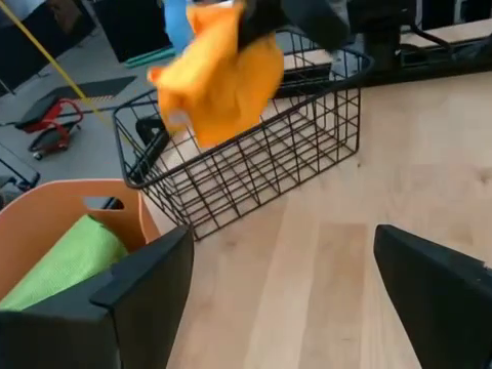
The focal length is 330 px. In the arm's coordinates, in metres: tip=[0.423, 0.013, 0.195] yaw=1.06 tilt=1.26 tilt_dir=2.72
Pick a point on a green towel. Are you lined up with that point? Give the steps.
Green towel: at (88, 249)
Where the gripper would land if it went straight down: below the image
Error right in the image ~ -0.204 m
Error up in the image ~ 0.135 m
Image right, in the arm's axes = (cos(yaw), sin(yaw)) = (cos(1.06), sin(1.06)) = (0.489, 0.872)
Image up, in the arm's axes = (-sin(yaw), cos(yaw)) = (-0.872, 0.489)
Move = error right * image right + error up * image up = -0.204 * (0.489, 0.872) + 0.135 * (-0.872, 0.489) = (-0.217, -0.112) m
Target = tip + move = (0.423, 0.013) + (-0.217, -0.112) = (0.206, -0.099) m
Distance to move = sqrt((-0.217)**2 + (-0.112)**2) = 0.244 m
Lined up (within 0.02 m)? 0.244 >= 0.02, so no
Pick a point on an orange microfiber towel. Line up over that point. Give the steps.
Orange microfiber towel: at (217, 85)
Where the gripper would land if it went straight down: below the image
Error right in the image ~ -0.057 m
Error up in the image ~ 0.253 m
Image right, in the arm's axes = (cos(yaw), sin(yaw)) = (cos(1.06), sin(1.06)) = (0.489, 0.872)
Image up, in the arm's axes = (-sin(yaw), cos(yaw)) = (-0.872, 0.489)
Move = error right * image right + error up * image up = -0.057 * (0.489, 0.872) + 0.253 * (-0.872, 0.489) = (-0.248, 0.074) m
Target = tip + move = (0.423, 0.013) + (-0.248, 0.074) = (0.175, 0.087) m
Distance to move = sqrt((-0.248)**2 + 0.074**2) = 0.259 m
Lined up before moving (within 0.02 m)? 0.259 >= 0.02, so no
